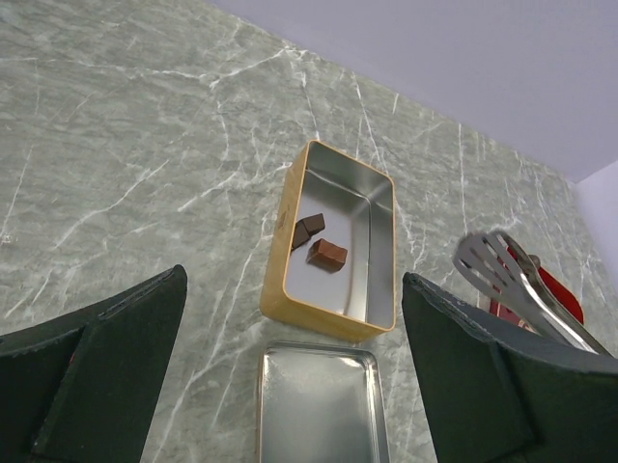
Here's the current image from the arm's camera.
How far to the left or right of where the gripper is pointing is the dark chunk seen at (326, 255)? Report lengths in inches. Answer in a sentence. The lateral offset of the dark chunk seen at (326, 255) from the gripper fingertips is 0.9 inches to the right.
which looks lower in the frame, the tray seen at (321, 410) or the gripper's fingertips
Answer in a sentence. In the frame, the tray seen at (321, 410) appears lower than the gripper's fingertips.
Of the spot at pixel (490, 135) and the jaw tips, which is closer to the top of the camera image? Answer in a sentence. The spot at pixel (490, 135) is nearer the top of the camera image than the jaw tips.
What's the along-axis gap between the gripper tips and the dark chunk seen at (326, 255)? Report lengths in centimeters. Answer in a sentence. In the gripper's forward direction, the gap from the tips to the dark chunk seen at (326, 255) measures 14.7 centimeters.
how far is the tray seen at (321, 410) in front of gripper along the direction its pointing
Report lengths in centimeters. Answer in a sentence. The fingertips would draw even with the tray seen at (321, 410) after a forward move of 0.8 centimeters.
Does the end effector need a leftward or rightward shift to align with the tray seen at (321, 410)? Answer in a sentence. Measured against the claw, the tray seen at (321, 410) lies right.
